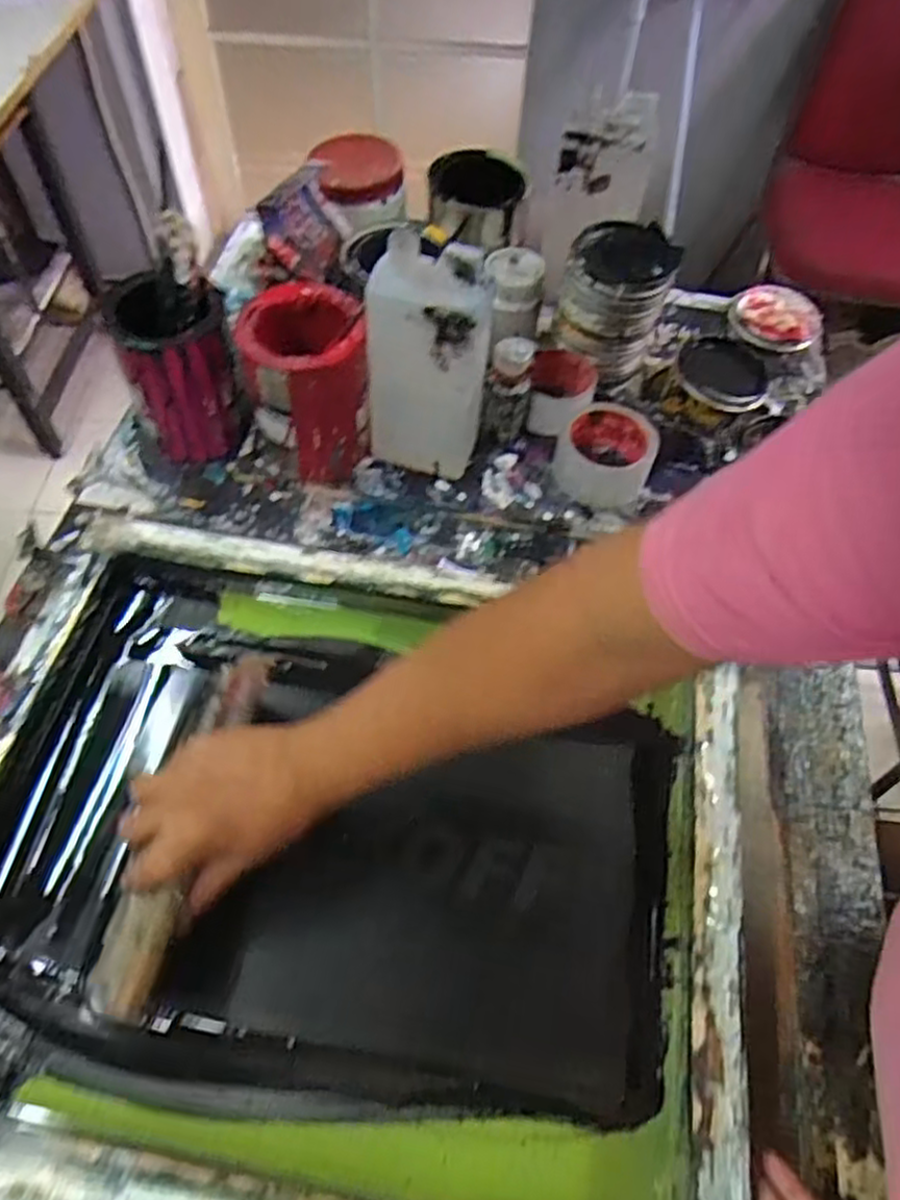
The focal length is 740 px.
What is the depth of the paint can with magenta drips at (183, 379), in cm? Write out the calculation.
Edges: (153, 270), (196, 465)
Actual size ~ 19.2 cm
Size in pixels = sqrt((196 - 153)**2 + (465 - 270)**2) = 200 px
Depth = focal length * actual size / size in pixels = 740 * 19.2 / 200 = 71.0 cm
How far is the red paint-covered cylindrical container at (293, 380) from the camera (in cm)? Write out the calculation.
Edges: (303, 281), (306, 483)
Actual size ~ 18.7 cm
Size in pixels = sqrt((306 - 303)**2 + (483 - 281)**2) = 202 px
Depth = focal length * actual size / size in pixels = 740 * 18.7 / 202 = 68.5 cm
